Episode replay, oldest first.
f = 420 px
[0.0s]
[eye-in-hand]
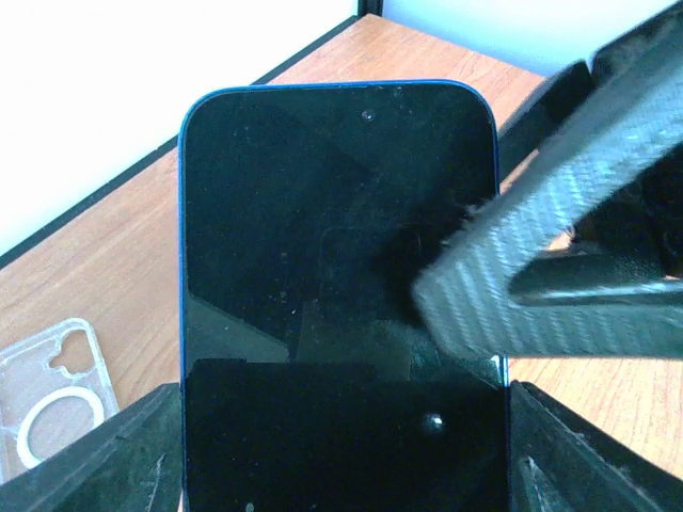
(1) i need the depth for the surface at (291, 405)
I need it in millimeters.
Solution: 87
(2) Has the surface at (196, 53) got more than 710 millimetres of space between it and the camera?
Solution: nope
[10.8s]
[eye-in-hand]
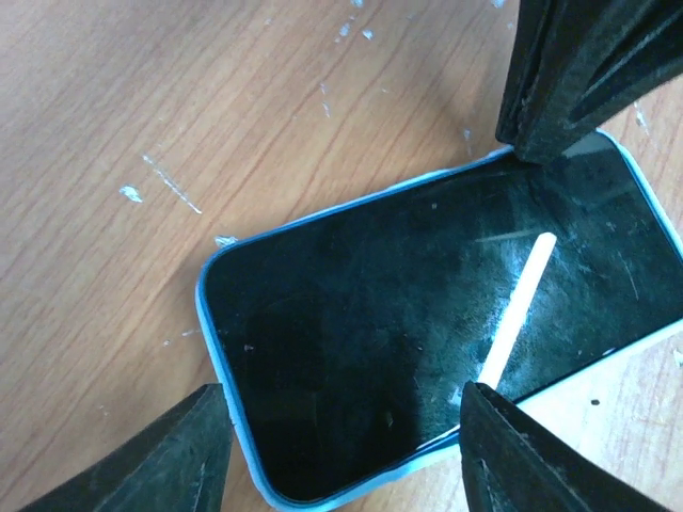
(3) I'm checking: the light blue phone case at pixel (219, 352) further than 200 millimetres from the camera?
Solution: nope
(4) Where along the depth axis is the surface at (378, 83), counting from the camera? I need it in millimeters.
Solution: 156
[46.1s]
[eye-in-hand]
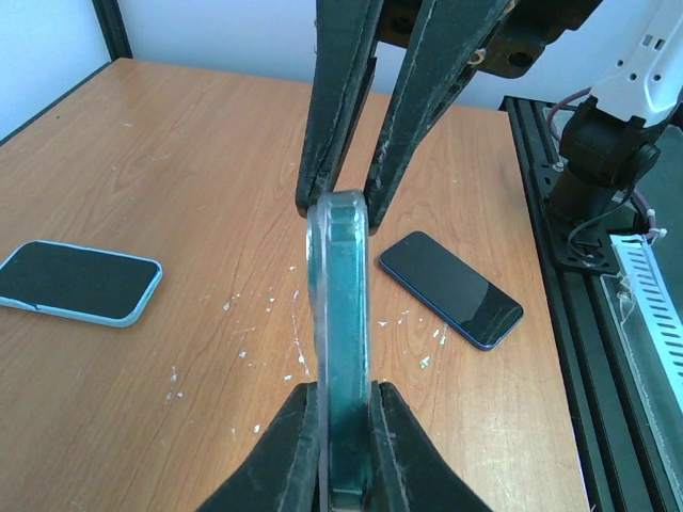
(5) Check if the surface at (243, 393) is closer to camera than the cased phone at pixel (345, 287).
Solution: nope
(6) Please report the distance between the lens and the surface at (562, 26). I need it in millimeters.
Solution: 131
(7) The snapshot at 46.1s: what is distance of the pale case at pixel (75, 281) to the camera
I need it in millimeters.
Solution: 398
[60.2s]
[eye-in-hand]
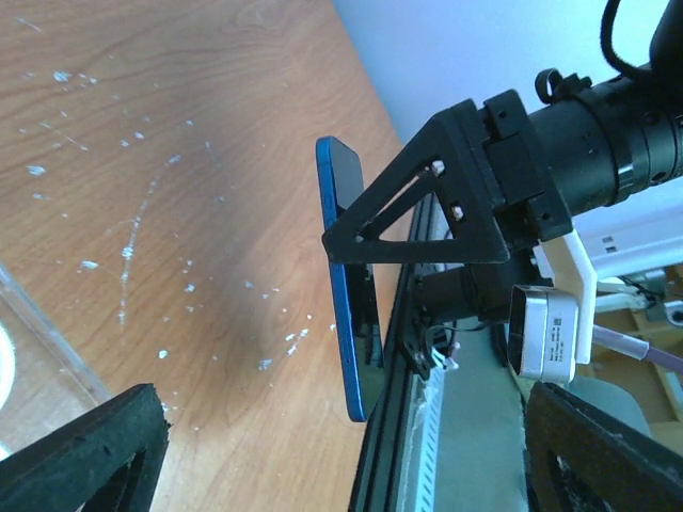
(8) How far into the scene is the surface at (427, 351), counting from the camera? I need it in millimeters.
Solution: 481
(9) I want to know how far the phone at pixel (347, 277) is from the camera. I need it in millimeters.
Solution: 203
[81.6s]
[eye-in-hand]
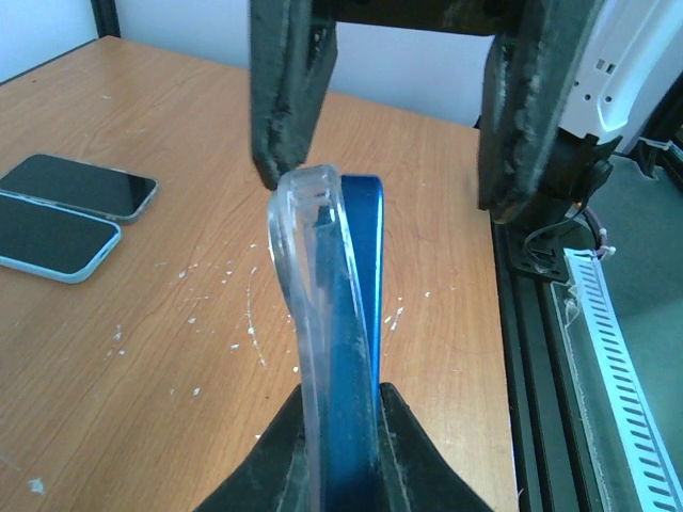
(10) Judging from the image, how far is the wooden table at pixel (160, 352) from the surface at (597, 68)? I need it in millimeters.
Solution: 472
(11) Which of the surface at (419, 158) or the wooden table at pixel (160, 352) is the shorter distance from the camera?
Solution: wooden table at pixel (160, 352)
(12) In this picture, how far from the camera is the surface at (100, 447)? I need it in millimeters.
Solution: 284
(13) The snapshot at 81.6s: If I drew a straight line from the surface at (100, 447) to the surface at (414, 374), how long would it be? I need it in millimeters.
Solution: 247
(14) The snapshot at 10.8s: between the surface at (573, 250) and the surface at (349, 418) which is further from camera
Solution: surface at (573, 250)
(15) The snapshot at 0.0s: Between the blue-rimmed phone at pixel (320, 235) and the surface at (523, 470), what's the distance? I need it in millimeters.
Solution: 63
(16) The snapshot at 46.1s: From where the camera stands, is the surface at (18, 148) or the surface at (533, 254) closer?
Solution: surface at (533, 254)
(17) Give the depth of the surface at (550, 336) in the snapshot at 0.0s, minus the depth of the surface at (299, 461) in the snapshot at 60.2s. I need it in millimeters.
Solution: -201
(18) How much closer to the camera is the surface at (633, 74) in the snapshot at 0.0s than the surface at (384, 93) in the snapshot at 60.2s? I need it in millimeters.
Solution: 624
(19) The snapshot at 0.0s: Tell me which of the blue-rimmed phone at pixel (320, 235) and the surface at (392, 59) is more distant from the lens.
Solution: surface at (392, 59)
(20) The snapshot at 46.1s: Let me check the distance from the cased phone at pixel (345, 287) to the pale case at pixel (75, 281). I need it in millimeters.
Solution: 404
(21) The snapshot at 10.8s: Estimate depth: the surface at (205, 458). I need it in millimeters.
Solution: 80
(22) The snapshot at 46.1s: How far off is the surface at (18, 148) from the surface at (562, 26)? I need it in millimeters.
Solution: 659
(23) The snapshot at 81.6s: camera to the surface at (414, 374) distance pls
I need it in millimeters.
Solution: 368
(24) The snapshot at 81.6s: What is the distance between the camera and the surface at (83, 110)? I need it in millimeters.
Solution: 572
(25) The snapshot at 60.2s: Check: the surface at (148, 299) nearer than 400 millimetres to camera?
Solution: yep
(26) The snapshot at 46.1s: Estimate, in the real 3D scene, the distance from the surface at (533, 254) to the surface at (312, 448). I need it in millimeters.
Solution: 474
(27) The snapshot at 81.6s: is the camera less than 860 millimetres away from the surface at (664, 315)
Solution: yep
